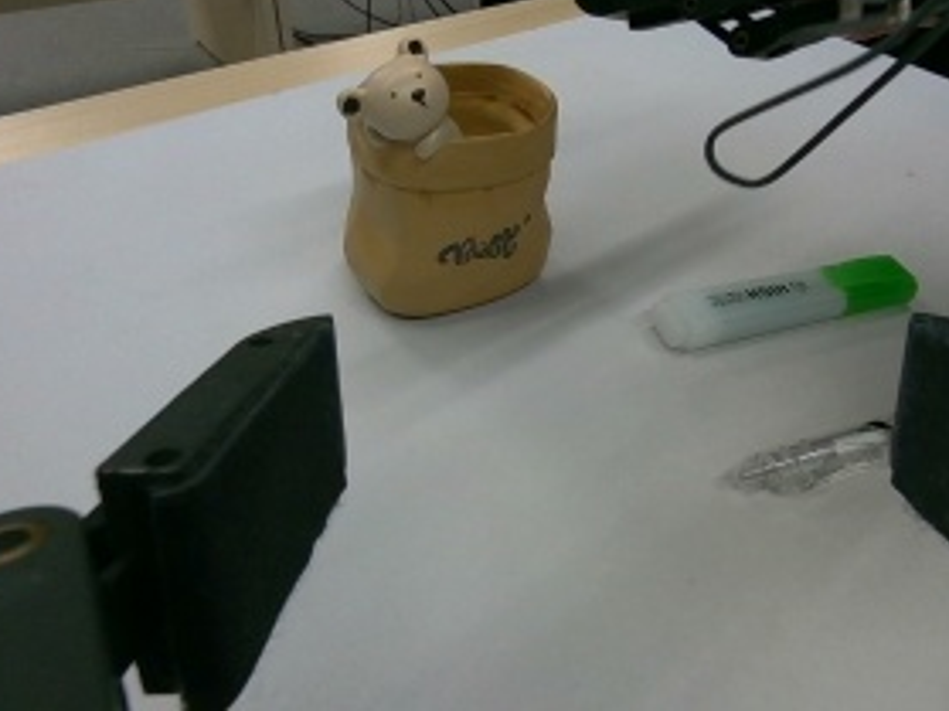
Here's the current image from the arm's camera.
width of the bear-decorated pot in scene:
71 millimeters
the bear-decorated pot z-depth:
258 millimeters
